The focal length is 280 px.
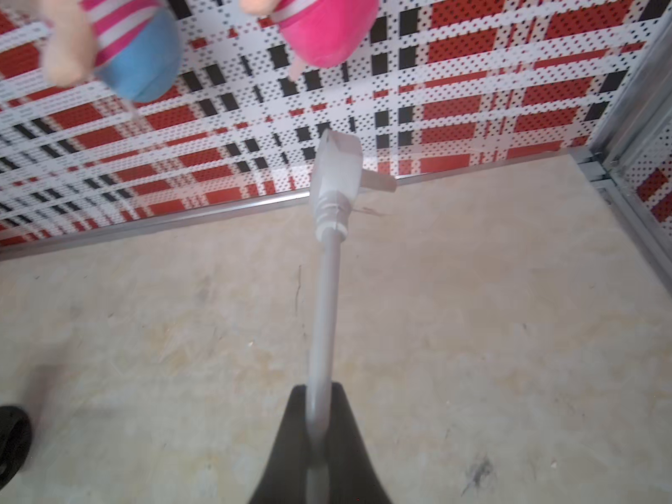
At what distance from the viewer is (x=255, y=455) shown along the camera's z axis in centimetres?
27.4

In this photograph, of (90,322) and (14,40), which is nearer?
(14,40)

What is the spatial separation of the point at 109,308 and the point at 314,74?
0.42 meters

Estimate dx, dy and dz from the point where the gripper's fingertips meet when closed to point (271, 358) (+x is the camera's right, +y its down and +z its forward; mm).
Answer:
(-67, 63, 223)

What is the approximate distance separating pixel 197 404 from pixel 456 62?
46.4 centimetres

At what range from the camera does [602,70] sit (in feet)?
1.10

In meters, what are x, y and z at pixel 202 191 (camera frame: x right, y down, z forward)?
(-0.236, -0.100, 0.478)

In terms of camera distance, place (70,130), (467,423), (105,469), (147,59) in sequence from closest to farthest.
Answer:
1. (147,59)
2. (467,423)
3. (105,469)
4. (70,130)

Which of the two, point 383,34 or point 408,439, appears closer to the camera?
point 408,439

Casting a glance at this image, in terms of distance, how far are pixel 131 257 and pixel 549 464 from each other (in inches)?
22.04

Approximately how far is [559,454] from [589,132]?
0.37 metres

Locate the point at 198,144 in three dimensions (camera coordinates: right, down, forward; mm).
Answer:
(-206, -149, 400)

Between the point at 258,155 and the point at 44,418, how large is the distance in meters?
0.42

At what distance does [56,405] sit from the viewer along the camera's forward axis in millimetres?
330

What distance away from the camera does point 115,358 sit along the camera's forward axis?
0.35m

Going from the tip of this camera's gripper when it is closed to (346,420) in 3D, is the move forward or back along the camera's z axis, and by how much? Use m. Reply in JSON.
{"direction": "back", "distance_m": 0.019}

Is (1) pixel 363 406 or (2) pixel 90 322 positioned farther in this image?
(2) pixel 90 322

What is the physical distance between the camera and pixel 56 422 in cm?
31.9

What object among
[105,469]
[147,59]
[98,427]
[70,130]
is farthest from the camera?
[70,130]

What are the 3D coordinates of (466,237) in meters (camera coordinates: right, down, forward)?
(0.155, -0.016, 0.353)

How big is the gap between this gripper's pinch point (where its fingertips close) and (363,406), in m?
0.21

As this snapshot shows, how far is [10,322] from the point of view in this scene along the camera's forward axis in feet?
1.34

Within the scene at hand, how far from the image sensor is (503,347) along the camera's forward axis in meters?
0.29

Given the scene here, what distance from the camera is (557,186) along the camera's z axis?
368 mm

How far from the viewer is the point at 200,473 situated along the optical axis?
273mm

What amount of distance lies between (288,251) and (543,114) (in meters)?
0.37

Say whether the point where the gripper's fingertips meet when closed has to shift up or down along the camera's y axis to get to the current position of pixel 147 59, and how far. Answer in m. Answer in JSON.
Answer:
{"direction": "up", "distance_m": 0.187}
